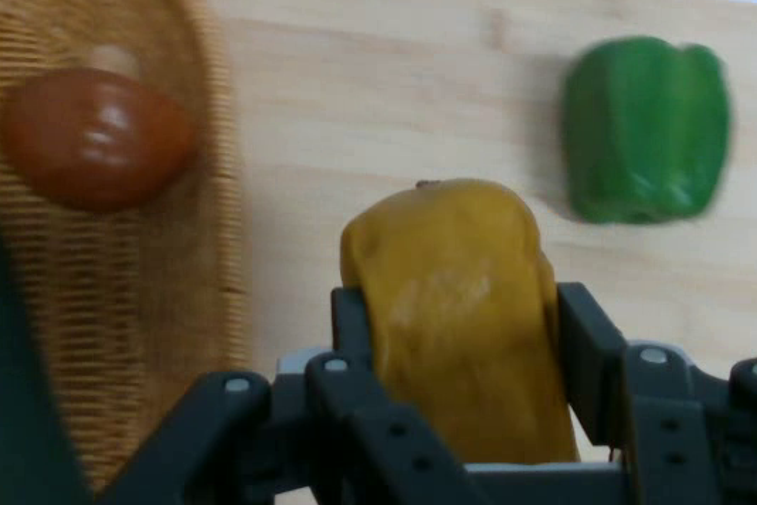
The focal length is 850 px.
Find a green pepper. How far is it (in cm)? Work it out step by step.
Location: (647, 129)
Endpoints: (645, 36), (645, 224)
Apparent span = 224 - 36 = 188 px
Physical span ~ 8.5 cm
Depth = focal length * physical span / apparent span = 850 * 8.5 / 188 = 38.4 cm
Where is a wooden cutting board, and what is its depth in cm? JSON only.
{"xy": [435, 67], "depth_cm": 43.2}
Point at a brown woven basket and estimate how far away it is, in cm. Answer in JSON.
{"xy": [187, 108], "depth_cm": 36.0}
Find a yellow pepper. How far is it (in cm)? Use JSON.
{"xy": [471, 314], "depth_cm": 17.9}
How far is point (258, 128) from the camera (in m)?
0.42
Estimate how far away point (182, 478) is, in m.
0.12
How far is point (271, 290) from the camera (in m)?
0.40
